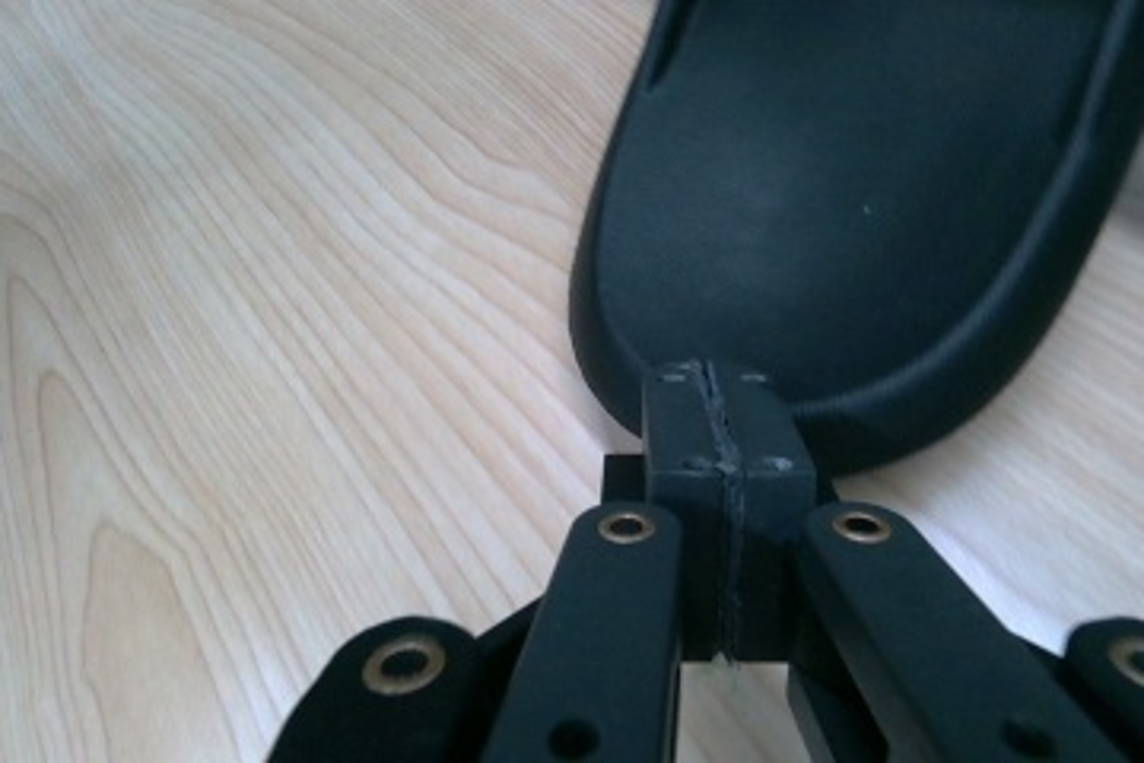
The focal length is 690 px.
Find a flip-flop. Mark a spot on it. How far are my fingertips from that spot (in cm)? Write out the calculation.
Where the fingertips would meet: at (700, 433), depth ~ 11.2 cm
Flip-flop: at (869, 151), depth ~ 11.1 cm
Ahead = object depth - fingertip depth = 11.1 - 11.2 = -0.1 cm
Right of the fingertips ~ 2.7 cm
Down from the fingertips ~ -4.6 cm
Straight-line distance = sqrt(ahead**2 + right**2 + down**2) = sqrt((-0.1)**2 + 2.7**2 + (-4.6)**2) = 5.3 cm
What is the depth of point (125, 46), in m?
0.265
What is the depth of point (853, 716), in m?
0.067
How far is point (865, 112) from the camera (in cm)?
11.4
